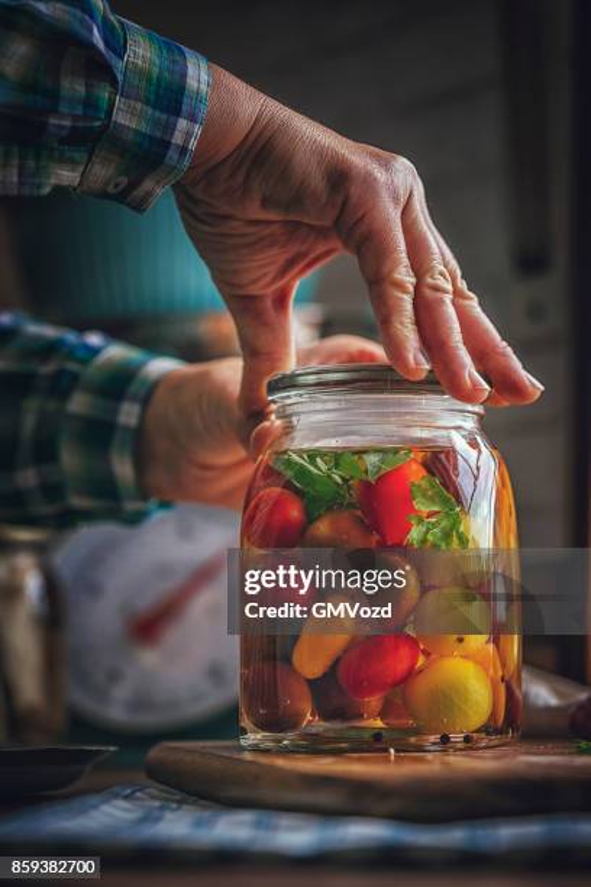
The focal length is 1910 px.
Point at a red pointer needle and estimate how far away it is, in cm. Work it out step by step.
Position in the image: (173, 603)
Endpoints: (133, 639), (225, 555)
Size in pixels = √((225 - 133)² + (639 - 555)²) = 125 px
Physical size ≈ 10.3 cm
Distance = focal length · physical size / size in pixels = 1910 · 10.3 / 125 = 157.4 cm
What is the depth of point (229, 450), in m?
1.098
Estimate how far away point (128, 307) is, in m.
1.608
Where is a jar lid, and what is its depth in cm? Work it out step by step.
Position in the image: (351, 380)
Endpoints: (270, 379), (441, 384)
Size in pixels = √((441 - 270)² + (384 - 379)²) = 171 px
Physical size ≈ 7.6 cm
Distance = focal length · physical size / size in pixels = 1910 · 7.6 / 171 = 84.9 cm
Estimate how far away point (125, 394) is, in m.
1.220
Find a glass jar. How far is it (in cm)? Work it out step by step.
Position in the image: (409, 519)
Endpoints: (371, 365), (391, 745)
Size in pixels = √((391 - 371)² + (745 - 365)²) = 381 px
Physical size ≈ 16.4 cm
Distance = focal length · physical size / size in pixels = 1910 · 16.4 / 381 = 82.2 cm
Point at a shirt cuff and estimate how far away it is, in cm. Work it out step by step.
Position in the image: (149, 121)
Endpoints: (122, 202), (175, 44)
Size in pixels = √((175 - 122)² + (202 - 44)²) = 167 px
Physical size ≈ 7.6 cm
Distance = focal length · physical size / size in pixels = 1910 · 7.6 / 167 = 86.9 cm
